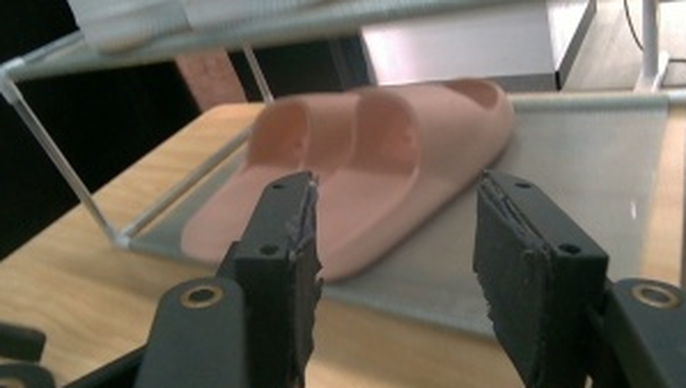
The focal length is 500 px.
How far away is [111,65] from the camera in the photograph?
29.3cm

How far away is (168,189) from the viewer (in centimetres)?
57.3

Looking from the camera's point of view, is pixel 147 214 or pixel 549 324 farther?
pixel 147 214

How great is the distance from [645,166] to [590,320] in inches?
12.76

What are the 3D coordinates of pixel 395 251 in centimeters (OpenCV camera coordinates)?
(3.8, 4.1, 35.6)

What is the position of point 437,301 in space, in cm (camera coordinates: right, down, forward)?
(5.8, 6.6, 30.7)

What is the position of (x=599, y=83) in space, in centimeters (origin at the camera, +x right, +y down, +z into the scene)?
(86.8, -37.2, 164.9)

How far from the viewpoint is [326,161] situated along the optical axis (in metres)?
0.43

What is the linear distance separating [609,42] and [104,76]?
175.9cm

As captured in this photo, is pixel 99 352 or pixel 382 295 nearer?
pixel 382 295

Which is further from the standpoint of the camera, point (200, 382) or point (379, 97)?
point (379, 97)

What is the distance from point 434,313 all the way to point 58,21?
4.357 feet

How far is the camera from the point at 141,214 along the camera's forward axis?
1.731 feet

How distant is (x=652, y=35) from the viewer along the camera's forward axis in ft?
4.86

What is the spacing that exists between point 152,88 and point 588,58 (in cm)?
152.8

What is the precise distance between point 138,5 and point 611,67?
182.9cm

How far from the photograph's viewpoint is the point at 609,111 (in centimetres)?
40.6

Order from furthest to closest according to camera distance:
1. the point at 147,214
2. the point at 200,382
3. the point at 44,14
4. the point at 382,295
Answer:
the point at 44,14, the point at 147,214, the point at 382,295, the point at 200,382

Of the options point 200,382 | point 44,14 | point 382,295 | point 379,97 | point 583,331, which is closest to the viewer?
point 200,382

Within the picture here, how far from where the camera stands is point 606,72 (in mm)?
1697

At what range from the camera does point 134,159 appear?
56.83 inches

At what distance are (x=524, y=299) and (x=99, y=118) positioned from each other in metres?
1.47

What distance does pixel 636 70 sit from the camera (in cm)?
163.9
